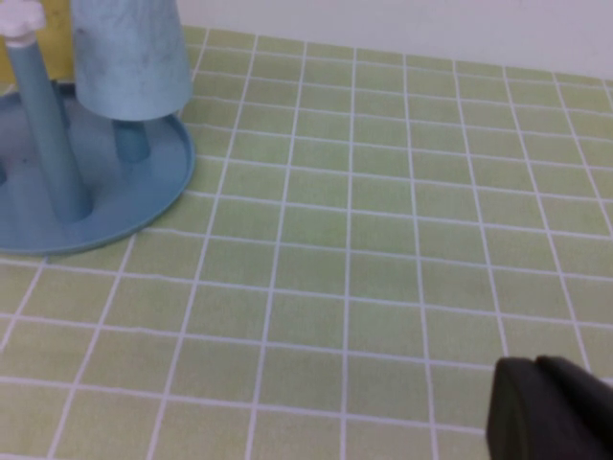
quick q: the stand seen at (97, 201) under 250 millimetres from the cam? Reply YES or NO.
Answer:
NO
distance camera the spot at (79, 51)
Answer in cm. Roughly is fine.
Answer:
About 37 centimetres.
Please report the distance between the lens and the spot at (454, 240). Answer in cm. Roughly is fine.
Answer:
It's 43 centimetres away.
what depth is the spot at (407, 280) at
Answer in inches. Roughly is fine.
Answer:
16 inches, roughly.
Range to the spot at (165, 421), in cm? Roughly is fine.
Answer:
Estimated at 31 centimetres.
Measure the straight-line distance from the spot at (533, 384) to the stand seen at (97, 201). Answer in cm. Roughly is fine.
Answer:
About 37 centimetres.
